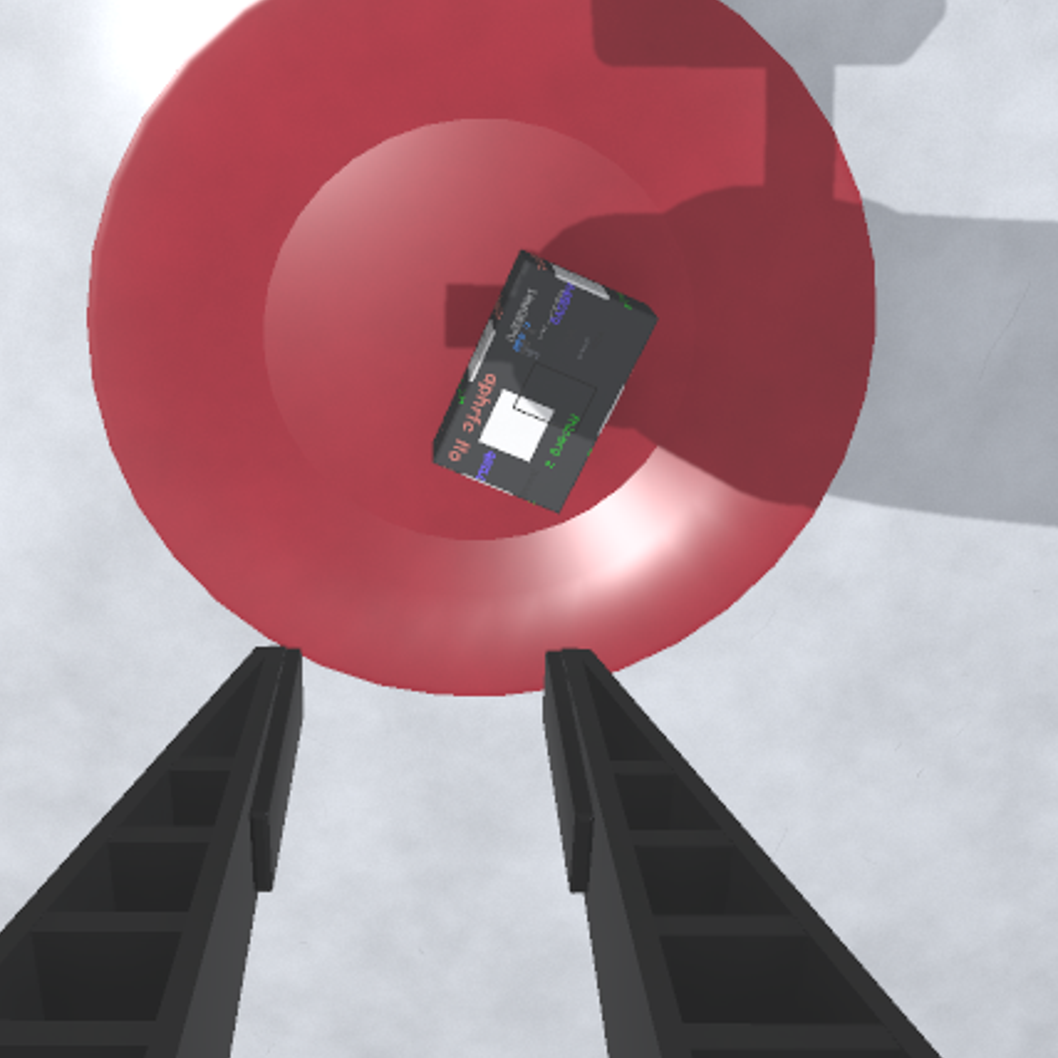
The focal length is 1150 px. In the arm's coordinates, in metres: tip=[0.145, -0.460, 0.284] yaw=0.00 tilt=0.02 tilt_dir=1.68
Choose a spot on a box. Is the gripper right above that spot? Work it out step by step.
Box: at (541, 382)
Going straight down, the gripper lands at: (430, 253)
Gap right in the image: about 0.036 m
Gap up in the image: about -0.037 m
Image right, in the arm's axes = (cos(yaw), sin(yaw)) = (cos(0.00), sin(0.00)) = (1.000, 0.000)
Image up, in the arm's axes = (-sin(yaw), cos(yaw)) = (0.000, 1.000)
Move = gap right * image right + gap up * image up = 0.036 * (1.000, 0.000) + (-0.037) * (0.000, 1.000) = (0.036, -0.037) m
Target = tip + move = (0.145, -0.460) + (0.036, -0.037) = (0.181, -0.497) m
Length of the move = sqrt(0.036^2 + (-0.037)^2) = 0.052 m
Lined up (within 0.02 m)? 0.052 >= 0.02, so no
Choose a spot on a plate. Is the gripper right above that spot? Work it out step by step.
Plate: at (387, 258)
Going straight down, the gripper lands at: (430, 253)
Gap right in the image: about -0.014 m
Gap up in the image: about -0.002 m
Image right, in the arm's axes = (cos(yaw), sin(yaw)) = (cos(0.00), sin(0.00)) = (1.000, 0.000)
Image up, in the arm's axes = (-sin(yaw), cos(yaw)) = (0.000, 1.000)
Move = gap right * image right + gap up * image up = -0.014 * (1.000, 0.000) + (-0.002) * (0.000, 1.000) = (-0.014, -0.002) m
Target = tip + move = (0.145, -0.460) + (-0.014, -0.002) = (0.131, -0.462) m
Length of the move = sqrt((-0.014)^2 + (-0.002)^2) = 0.014 m
Lined up (within 0.02 m)? 0.014 < 0.02, so yes
